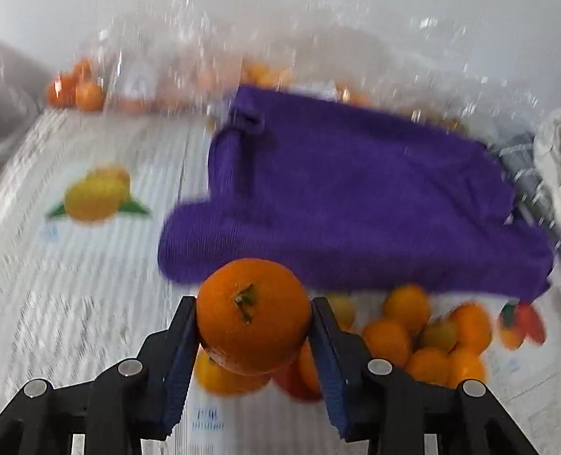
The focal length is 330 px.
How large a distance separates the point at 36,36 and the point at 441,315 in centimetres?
60.8

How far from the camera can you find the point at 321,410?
6.54 inches

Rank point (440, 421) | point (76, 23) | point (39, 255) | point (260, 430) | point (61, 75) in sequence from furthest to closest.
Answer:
1. point (76, 23)
2. point (61, 75)
3. point (39, 255)
4. point (260, 430)
5. point (440, 421)

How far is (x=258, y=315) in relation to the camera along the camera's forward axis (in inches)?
3.89

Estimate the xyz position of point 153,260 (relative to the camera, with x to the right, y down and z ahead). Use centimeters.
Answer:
(-8.4, 2.2, 20.6)

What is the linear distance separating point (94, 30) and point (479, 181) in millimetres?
553

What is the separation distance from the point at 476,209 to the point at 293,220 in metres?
0.22

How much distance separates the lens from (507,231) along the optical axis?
0.993 ft

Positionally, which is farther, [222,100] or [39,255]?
[222,100]

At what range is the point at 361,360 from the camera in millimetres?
83

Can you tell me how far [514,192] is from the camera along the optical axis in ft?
1.04

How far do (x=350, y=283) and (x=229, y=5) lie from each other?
0.37 metres

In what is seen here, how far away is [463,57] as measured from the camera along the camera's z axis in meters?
0.35

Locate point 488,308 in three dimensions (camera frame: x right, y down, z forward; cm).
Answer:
(18.6, 7.2, 24.1)

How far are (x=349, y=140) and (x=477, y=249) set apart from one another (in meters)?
0.18

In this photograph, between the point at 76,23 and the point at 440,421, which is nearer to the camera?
the point at 440,421

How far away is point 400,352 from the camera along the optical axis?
177 millimetres

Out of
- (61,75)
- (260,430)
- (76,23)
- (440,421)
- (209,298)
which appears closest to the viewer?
(440,421)

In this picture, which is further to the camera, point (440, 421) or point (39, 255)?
point (39, 255)

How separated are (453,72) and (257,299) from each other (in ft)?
1.41

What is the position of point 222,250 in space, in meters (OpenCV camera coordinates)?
(-0.034, 0.014, 0.190)

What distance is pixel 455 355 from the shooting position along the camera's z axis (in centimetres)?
18.0

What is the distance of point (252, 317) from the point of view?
0.10 m
